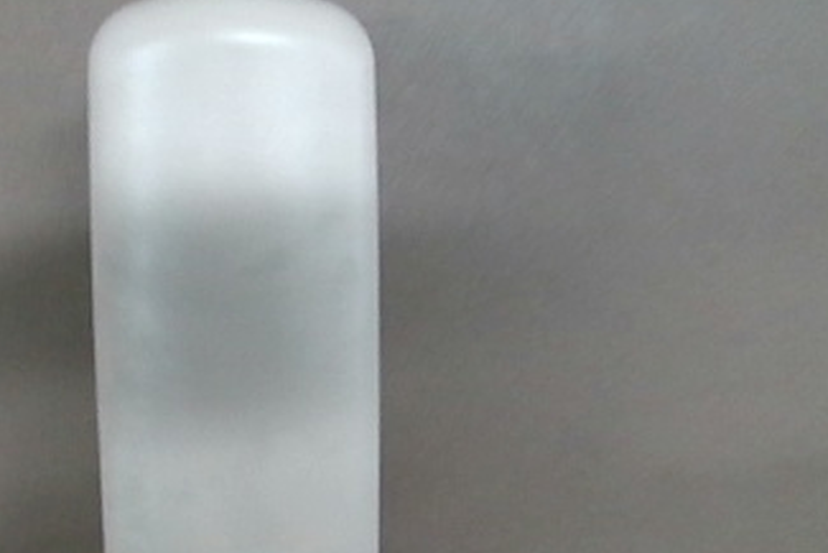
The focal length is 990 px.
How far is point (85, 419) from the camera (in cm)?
20.8
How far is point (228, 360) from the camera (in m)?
0.132
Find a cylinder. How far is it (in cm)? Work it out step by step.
Location: (235, 182)
Edge pixels: (100, 446), (375, 443)
Size in pixels = √((375 - 100)² + (446 - 443)²) = 275 px
Physical size ≈ 3.9 cm
Distance from the camera = focal length × physical size / size in pixels = 990 × 3.9 / 275 = 14.0 cm
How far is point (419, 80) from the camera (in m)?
0.197
